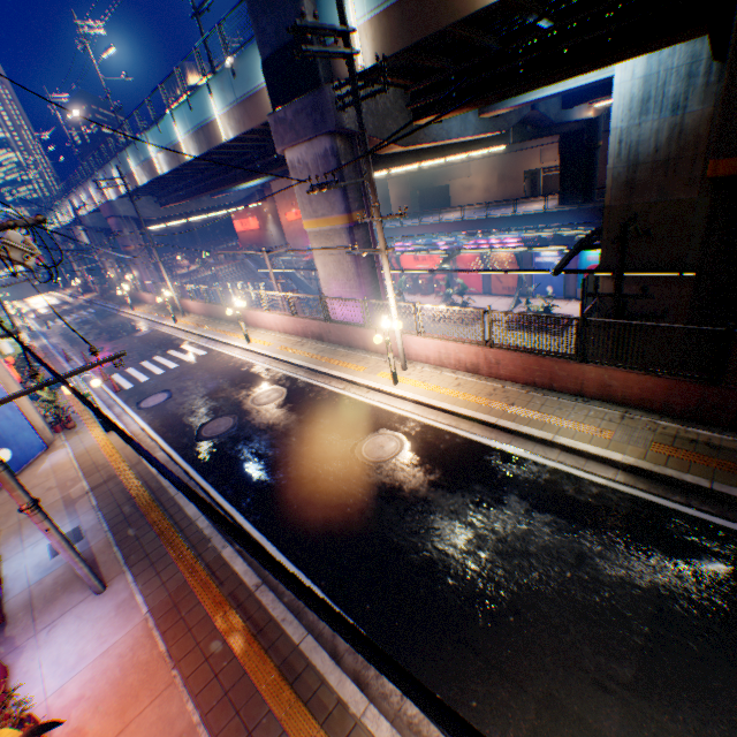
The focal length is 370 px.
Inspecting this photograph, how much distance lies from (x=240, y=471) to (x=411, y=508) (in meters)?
5.01

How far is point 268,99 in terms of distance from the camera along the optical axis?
51.5 feet

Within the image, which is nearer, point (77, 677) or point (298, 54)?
point (77, 677)

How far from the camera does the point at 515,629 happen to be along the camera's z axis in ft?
18.1

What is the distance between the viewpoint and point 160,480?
1016cm

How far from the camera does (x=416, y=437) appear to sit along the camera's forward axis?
9.96m

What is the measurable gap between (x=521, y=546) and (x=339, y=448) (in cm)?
512

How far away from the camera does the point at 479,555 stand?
664 cm

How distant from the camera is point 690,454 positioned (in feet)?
24.3

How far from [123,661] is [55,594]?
2757 mm

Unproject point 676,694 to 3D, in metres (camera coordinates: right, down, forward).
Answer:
(3.80, 4.03, 4.55)

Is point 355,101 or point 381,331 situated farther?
point 381,331

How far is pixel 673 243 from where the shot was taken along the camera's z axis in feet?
51.3

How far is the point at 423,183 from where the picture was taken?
58.5 metres

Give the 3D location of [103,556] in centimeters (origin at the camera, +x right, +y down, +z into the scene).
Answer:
(-585, 415, 812)

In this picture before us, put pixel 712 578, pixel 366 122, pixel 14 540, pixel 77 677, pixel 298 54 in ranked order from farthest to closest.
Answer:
pixel 366 122, pixel 14 540, pixel 298 54, pixel 77 677, pixel 712 578

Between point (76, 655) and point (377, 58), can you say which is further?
point (377, 58)

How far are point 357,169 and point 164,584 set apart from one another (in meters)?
14.4

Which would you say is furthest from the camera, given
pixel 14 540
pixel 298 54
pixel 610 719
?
pixel 14 540

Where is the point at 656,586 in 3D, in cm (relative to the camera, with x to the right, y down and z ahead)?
(442, 334, 564)

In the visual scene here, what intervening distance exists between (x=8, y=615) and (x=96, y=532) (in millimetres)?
1920

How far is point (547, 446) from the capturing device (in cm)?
866

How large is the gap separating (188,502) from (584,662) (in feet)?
27.9
